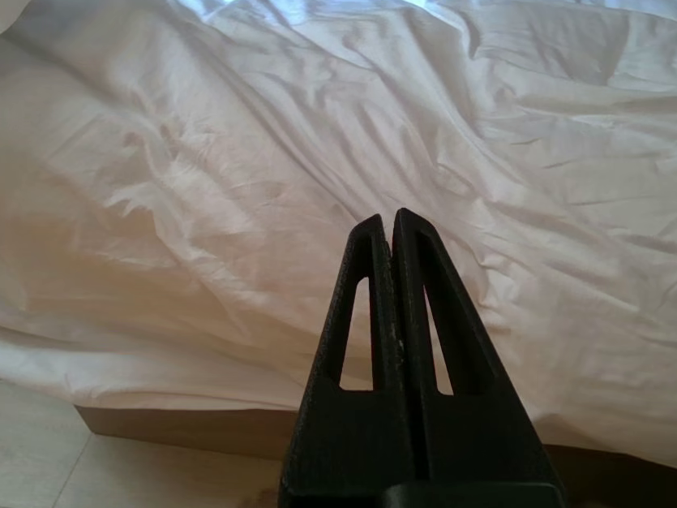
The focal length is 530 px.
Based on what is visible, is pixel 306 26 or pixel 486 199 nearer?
pixel 486 199

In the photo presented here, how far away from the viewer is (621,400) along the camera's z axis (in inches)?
14.81

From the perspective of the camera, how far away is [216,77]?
43.1 cm

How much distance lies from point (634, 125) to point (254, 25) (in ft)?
1.267

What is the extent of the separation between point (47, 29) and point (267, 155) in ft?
0.871

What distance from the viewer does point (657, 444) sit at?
38.9 cm

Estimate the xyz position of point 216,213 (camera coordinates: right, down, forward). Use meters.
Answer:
(-0.092, -0.031, 0.401)

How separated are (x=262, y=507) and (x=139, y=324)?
0.431 meters

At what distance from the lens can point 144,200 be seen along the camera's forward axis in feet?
1.372

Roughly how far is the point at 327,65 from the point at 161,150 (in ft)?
0.574

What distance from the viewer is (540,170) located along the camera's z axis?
16.00 inches

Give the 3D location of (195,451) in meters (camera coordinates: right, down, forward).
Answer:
(-0.223, 0.308, 0.830)

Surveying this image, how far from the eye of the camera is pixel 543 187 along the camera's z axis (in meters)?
0.399

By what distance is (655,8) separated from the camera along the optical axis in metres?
0.659

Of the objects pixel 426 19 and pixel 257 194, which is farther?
pixel 426 19

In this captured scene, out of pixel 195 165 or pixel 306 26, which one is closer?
pixel 195 165

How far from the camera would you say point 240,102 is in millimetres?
419

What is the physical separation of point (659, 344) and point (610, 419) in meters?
0.064

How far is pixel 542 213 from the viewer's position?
0.390m

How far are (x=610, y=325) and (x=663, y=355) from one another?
0.044 meters

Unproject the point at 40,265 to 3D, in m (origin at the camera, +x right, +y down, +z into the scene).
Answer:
(-0.252, 0.010, 0.450)
